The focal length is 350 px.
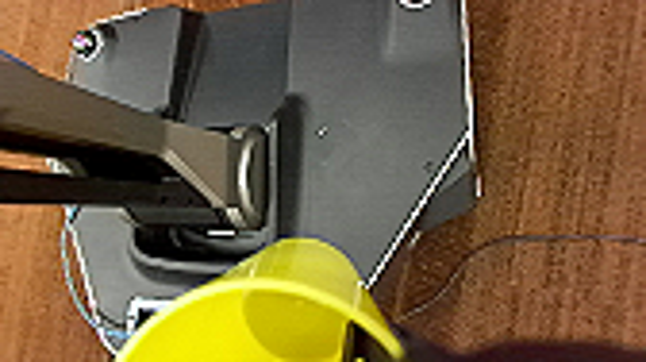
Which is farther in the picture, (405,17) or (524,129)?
(524,129)

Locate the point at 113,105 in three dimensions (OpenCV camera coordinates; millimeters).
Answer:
(-149, -54, 248)

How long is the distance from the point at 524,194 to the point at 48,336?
1218 mm

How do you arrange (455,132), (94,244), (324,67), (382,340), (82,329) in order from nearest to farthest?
(382,340)
(455,132)
(324,67)
(94,244)
(82,329)

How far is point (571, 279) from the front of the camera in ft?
1.98

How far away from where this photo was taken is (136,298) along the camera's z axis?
1.574 feet

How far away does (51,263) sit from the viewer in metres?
0.95

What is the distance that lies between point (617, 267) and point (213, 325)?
71.2 centimetres

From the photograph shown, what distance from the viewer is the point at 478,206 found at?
65.1cm

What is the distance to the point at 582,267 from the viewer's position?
0.60m

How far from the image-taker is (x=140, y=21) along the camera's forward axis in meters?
0.58

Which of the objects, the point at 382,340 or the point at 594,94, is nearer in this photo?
the point at 382,340

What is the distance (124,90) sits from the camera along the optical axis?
0.56m

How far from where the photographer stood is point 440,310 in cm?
65.1

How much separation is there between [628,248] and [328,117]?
565 millimetres

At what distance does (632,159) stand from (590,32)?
0.24 m

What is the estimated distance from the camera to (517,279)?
625mm

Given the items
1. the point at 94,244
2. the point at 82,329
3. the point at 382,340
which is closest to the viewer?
the point at 382,340

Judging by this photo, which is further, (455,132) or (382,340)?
(455,132)

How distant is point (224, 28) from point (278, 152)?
26.9 cm

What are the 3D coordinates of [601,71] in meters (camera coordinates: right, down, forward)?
(0.500, -0.197, 0.618)

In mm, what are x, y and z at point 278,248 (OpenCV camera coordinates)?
(-19, 30, 155)

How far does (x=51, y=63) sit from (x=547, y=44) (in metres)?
1.27
